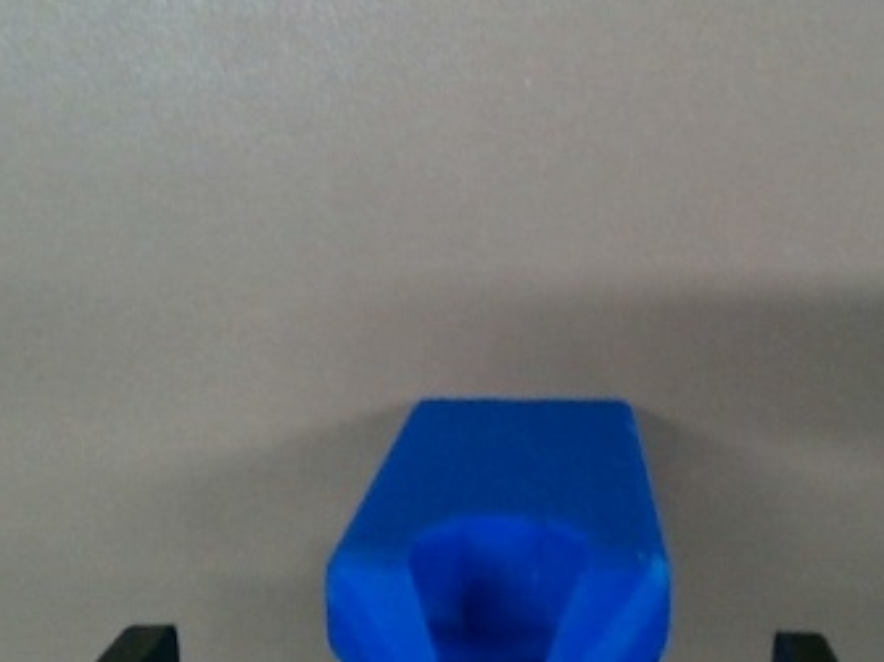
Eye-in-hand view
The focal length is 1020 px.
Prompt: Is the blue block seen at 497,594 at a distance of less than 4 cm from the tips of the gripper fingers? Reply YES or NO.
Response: YES

